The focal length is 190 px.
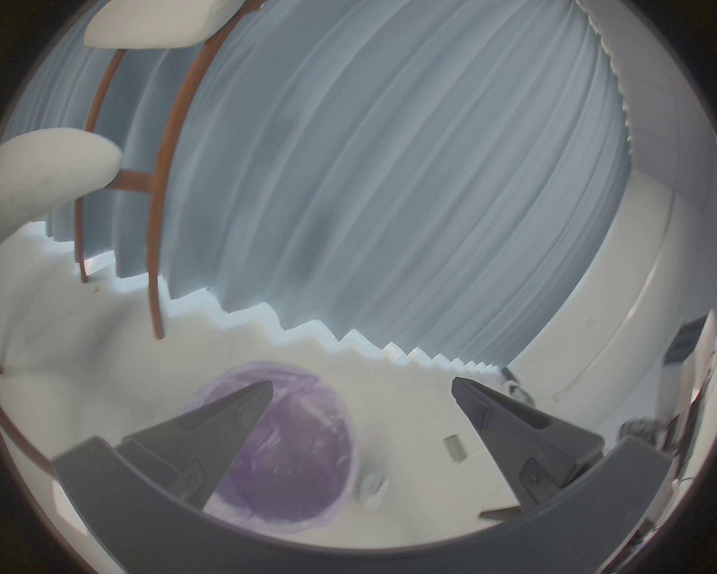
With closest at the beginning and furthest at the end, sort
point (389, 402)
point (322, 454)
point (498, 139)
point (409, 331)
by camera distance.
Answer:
point (322, 454) < point (498, 139) < point (389, 402) < point (409, 331)

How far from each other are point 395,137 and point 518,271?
32.57 inches

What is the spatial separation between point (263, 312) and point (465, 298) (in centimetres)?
80.7

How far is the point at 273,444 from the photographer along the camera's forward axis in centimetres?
20.2

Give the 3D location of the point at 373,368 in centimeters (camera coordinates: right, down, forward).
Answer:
(6.3, 33.1, 74.9)

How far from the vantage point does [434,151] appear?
1.477ft

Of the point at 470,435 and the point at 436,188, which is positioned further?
the point at 470,435

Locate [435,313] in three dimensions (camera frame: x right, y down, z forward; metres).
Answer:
(0.327, 0.113, 0.784)

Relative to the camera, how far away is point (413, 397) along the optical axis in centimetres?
71.3

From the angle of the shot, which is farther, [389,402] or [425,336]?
[425,336]

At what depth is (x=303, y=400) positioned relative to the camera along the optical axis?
0.25 meters

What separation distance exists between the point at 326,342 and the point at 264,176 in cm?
59.7

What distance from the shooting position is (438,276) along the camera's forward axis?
0.65 metres

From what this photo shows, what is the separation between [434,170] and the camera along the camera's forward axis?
471 mm

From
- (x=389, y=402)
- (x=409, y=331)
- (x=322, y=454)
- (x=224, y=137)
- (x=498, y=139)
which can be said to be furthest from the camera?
(x=409, y=331)

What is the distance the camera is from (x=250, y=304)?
59.5 cm

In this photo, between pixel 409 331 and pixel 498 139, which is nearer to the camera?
pixel 498 139

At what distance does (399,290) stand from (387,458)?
0.56 meters

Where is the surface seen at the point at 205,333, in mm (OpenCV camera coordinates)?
(-445, 134, 463)

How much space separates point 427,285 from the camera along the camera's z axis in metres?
0.67

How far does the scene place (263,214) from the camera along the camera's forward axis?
0.42 m

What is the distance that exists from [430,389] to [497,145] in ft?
3.24

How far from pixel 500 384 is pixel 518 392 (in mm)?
166
